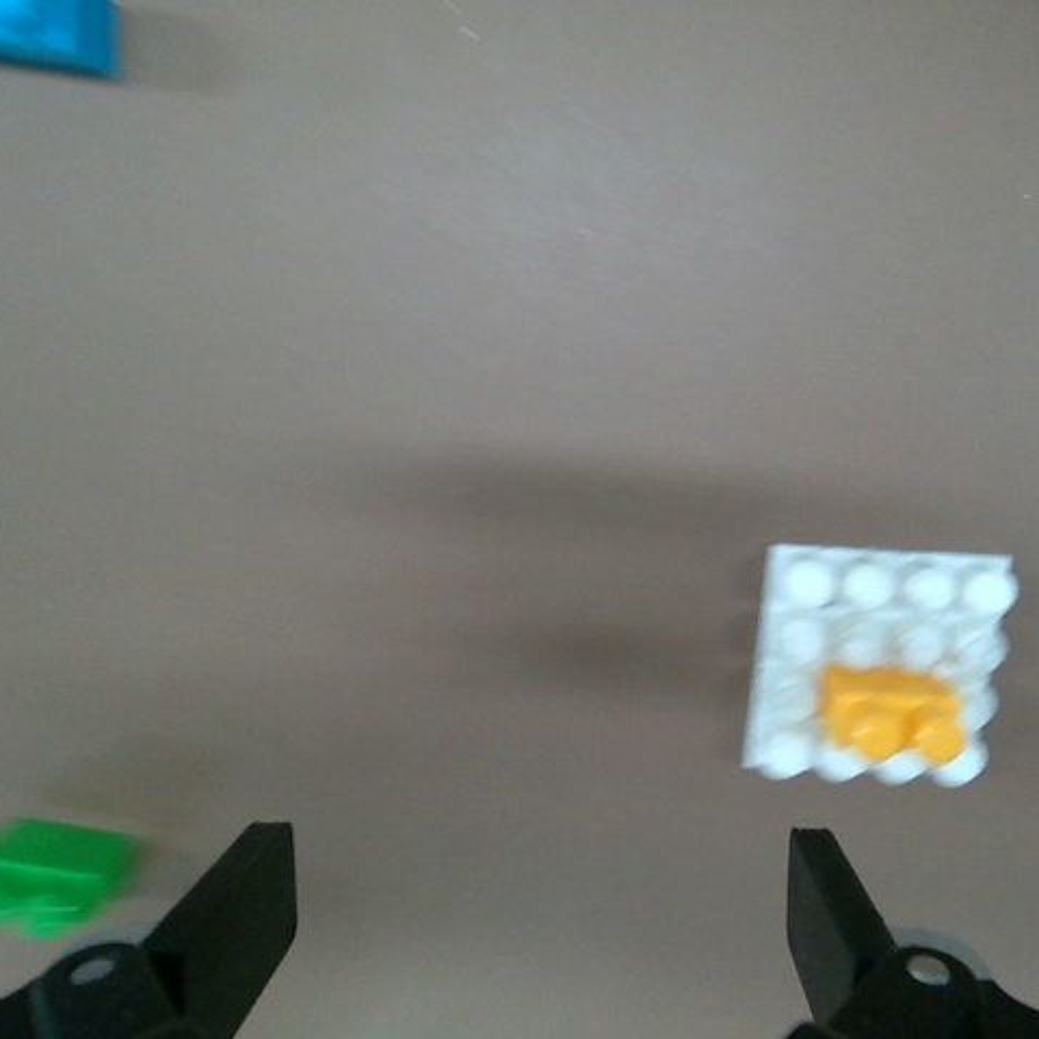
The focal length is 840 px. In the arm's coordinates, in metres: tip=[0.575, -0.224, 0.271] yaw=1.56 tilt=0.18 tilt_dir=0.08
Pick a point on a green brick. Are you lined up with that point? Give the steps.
Green brick: at (40, 879)
Going straight down, the gripper lands at: (567, 507)
Offset right in the image ≈ -0.277 m
Offset up in the image ≈ -0.177 m
Image right, in the arm's axes = (cos(yaw), sin(yaw)) = (cos(1.56), sin(1.56)) = (0.011, 1.000)
Image up, in the arm's axes = (-sin(yaw), cos(yaw)) = (-1.000, 0.011)
Move = offset right × image right + offset up × image up = -0.277 × (0.011, 1.000) + (-0.177) × (-1.000, 0.011) = (0.174, -0.279) m
New position = tip + move = (0.575, -0.224) + (0.174, -0.279) = (0.749, -0.503) m
Distance to move = √(0.174² + (-0.279)²) = 0.329 m
Lined up (within 0.02 m)? 0.329 ≥ 0.02, so no
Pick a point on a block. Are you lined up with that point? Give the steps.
Block: at (890, 713)
Going straight down, the gripper lands at: (567, 507)
Offset right in the image ≈ 0.158 m
Offset up in the image ≈ -0.097 m
Image right, in the arm's axes = (cos(yaw), sin(yaw)) = (cos(1.56), sin(1.56)) = (0.011, 1.000)
Image up, in the arm's axes = (-sin(yaw), cos(yaw)) = (-1.000, 0.011)
Move = offset right × image right + offset up × image up = 0.158 × (0.011, 1.000) + (-0.097) × (-1.000, 0.011) = (0.099, 0.157) m
New position = tip + move = (0.575, -0.224) + (0.099, 0.157) = (0.674, -0.067) m
Distance to move = √(0.099² + 0.157²) = 0.186 m
Lined up (within 0.02 m)? 0.186 ≥ 0.02, so no
